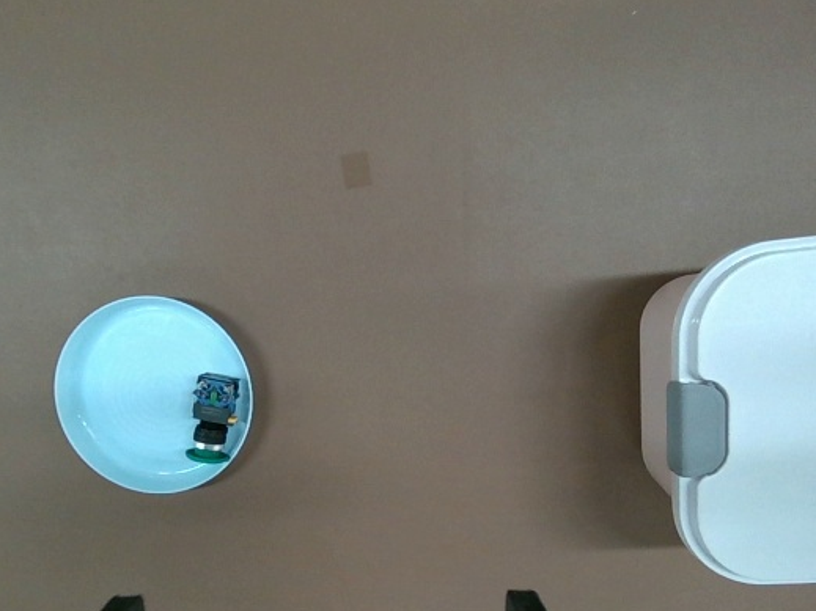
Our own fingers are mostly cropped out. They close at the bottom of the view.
To center the box at 788,417 on the gripper's axis, what sideways and vertical motion is required? Answer: 296 millimetres to the right, 11 millimetres up
Is the fingertip distance to the component at 217,417 shorter than 190 millimetres? Answer: no
Along the approach direction, how far is the box at 788,417 past the fingertips? Answer: 250 millimetres
